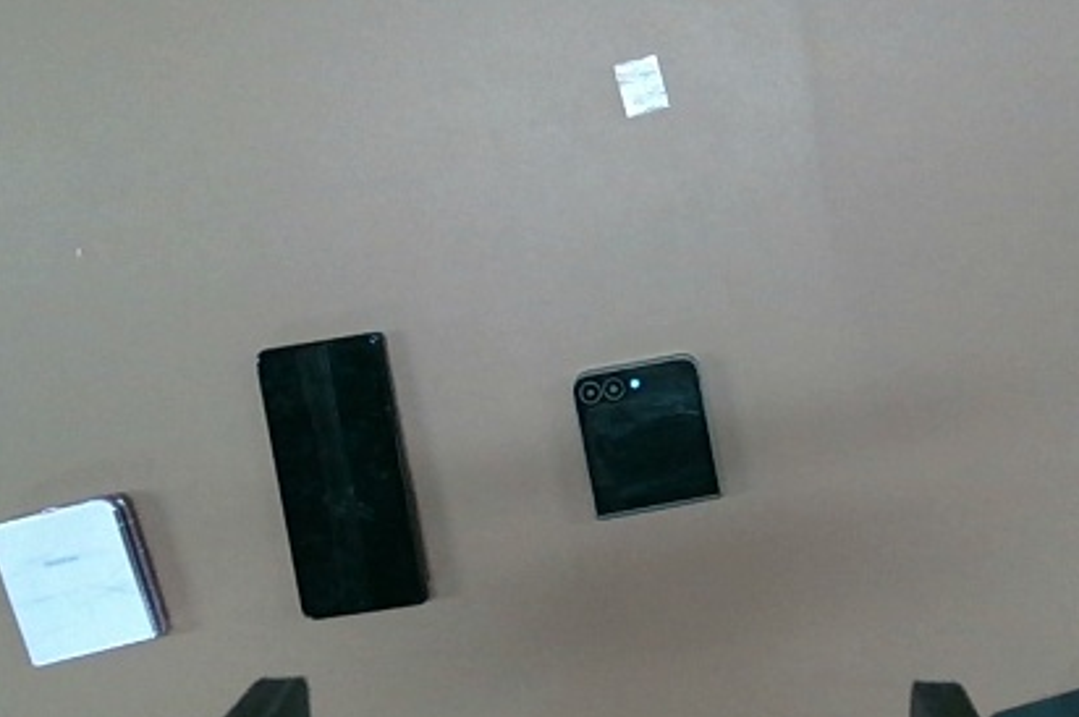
Not the length, the width: how wide is the black flip phone seen at <328, 391>? Report lengths in cm. Return JSON. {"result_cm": 7.3}
Tell me how long the black flip phone seen at <328, 391> is, end to end. Report lengths in cm. Return JSON. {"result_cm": 15.6}
